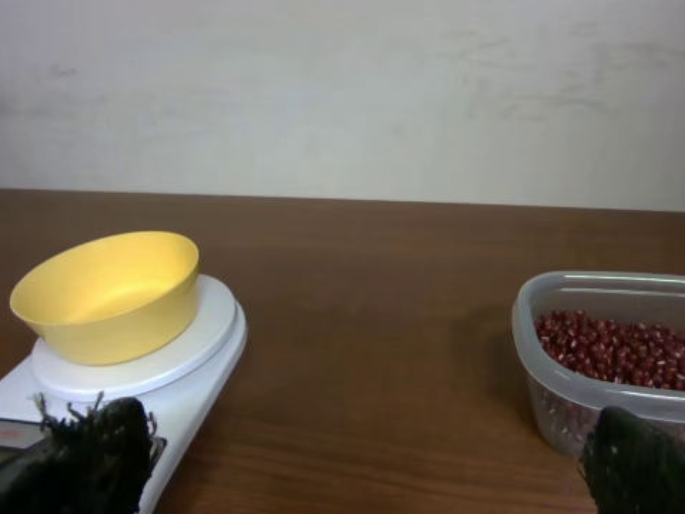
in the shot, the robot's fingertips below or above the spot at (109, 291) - Below
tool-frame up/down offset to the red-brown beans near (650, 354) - Down 107mm
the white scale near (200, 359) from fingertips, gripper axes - Left 120mm; down 125mm; forward 187mm
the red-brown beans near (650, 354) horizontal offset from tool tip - Right 174mm
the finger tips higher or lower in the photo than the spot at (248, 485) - Higher
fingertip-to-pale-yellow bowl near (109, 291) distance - 345mm
